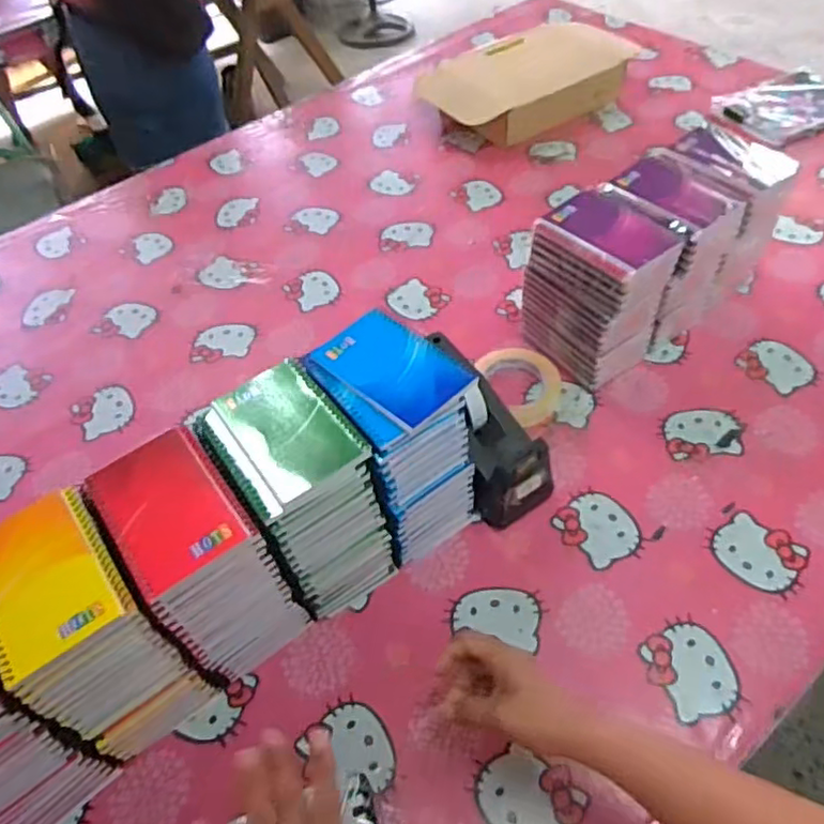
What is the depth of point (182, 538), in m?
0.541
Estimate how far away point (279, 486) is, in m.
0.574
